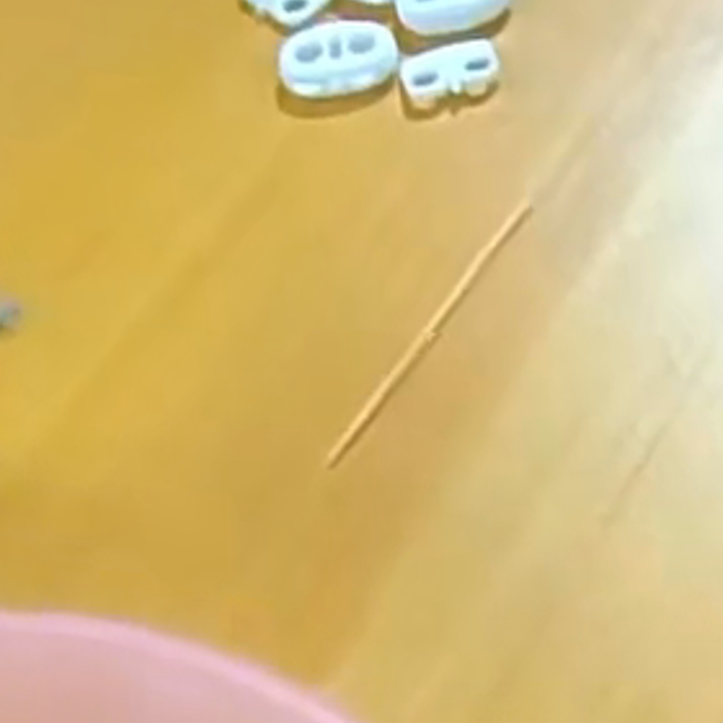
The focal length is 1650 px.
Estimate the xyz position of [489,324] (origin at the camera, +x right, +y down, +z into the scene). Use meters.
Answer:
(0.022, -0.006, 0.281)

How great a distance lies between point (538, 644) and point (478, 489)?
1.15 inches

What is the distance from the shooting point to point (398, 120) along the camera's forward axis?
30.6 centimetres

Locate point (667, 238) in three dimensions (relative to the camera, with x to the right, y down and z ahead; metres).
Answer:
(0.053, -0.021, 0.285)

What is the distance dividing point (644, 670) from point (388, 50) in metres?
0.129

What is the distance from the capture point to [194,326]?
29.2 centimetres

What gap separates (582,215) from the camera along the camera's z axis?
0.951 feet

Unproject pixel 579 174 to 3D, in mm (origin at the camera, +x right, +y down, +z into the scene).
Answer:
(39, -34, 296)

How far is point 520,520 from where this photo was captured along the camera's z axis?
26.0cm

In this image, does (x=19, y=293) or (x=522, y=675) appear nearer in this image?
(x=522, y=675)

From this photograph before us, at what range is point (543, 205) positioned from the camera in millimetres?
292

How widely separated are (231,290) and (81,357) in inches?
1.10

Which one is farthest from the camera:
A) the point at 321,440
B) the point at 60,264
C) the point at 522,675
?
the point at 60,264

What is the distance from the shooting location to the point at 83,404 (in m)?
0.285

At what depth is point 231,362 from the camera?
0.940 feet

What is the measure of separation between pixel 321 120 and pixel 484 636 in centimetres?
10.8

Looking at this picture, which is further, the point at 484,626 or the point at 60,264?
the point at 60,264

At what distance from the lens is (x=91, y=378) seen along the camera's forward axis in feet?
0.946

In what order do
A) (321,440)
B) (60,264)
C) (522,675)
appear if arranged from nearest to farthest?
(522,675) < (321,440) < (60,264)

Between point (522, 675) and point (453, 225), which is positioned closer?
point (522, 675)

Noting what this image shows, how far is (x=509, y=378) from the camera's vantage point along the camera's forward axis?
0.275 metres

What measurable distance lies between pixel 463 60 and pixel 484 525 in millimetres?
93

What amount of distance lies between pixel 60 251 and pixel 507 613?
0.363 ft
